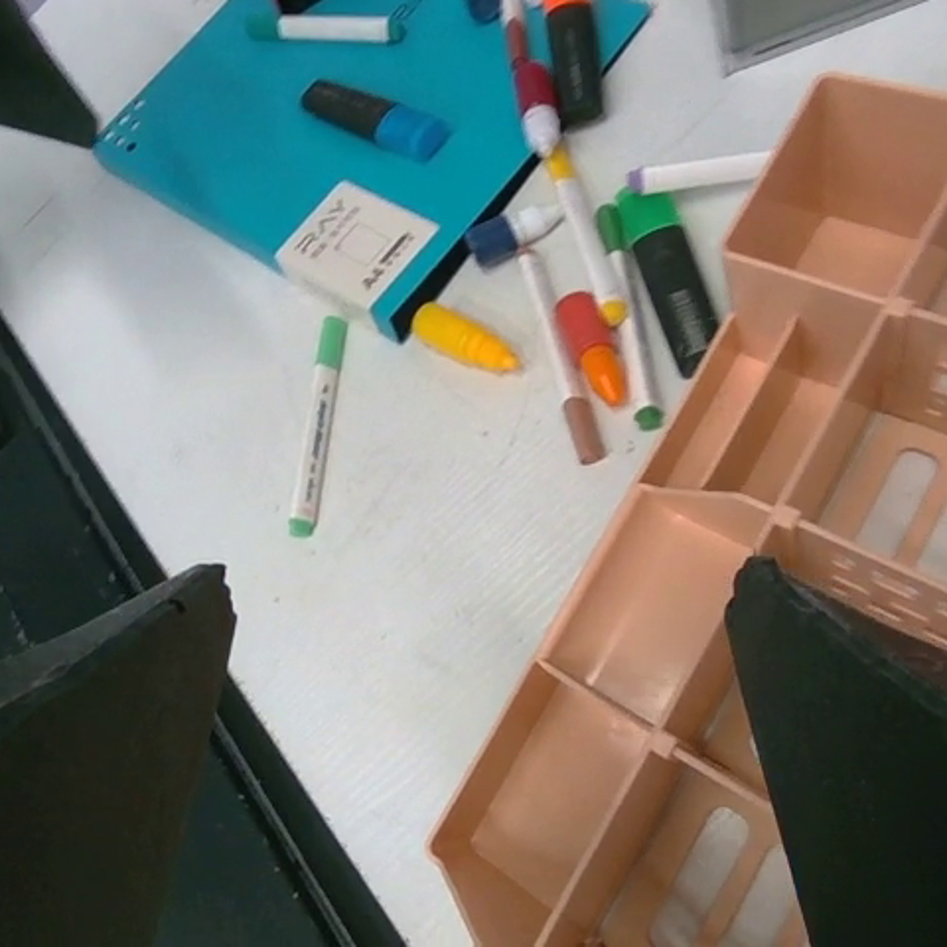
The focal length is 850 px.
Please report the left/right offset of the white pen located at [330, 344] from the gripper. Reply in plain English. Roughly 83 mm left for the white pen located at [330, 344].
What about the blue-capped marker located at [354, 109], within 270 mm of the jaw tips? no
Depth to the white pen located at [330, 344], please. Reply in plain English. I'd estimate 461 mm.
